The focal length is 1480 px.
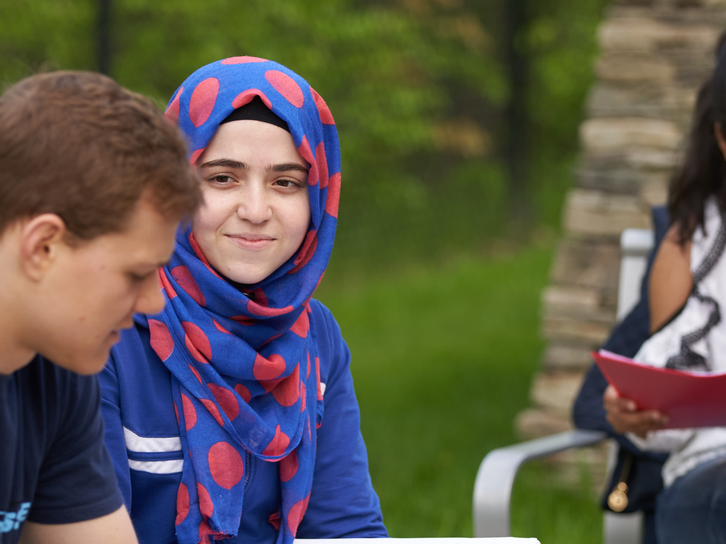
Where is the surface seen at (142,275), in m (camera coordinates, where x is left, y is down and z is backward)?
(0.25, 0.00, -1.69)

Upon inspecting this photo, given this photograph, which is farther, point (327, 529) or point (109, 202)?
point (327, 529)

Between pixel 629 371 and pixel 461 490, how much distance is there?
8.62ft

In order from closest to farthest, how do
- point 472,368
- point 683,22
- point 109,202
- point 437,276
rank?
point 109,202
point 683,22
point 472,368
point 437,276

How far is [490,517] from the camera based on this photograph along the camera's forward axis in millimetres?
3040

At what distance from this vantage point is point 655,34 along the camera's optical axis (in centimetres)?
537

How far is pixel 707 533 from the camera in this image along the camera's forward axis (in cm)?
287

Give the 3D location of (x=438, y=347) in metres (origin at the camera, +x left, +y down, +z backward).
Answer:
(-0.41, 0.41, -7.90)

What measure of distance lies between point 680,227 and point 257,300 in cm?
118

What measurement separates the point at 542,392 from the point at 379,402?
1485 millimetres

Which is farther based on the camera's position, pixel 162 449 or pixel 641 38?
pixel 641 38

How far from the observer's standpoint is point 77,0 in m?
8.60

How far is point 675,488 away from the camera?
3021 millimetres

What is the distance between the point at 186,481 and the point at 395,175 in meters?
8.42

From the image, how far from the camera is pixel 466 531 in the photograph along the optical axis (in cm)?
477

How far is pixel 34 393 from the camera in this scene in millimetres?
1824

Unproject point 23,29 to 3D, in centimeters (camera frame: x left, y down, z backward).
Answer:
(192, -138, -849)

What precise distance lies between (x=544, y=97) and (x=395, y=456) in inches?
247

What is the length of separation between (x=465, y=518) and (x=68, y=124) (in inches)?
139

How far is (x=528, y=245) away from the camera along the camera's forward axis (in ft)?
36.1

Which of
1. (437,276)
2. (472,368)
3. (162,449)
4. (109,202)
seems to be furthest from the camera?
(437,276)

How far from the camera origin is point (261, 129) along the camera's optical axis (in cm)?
244
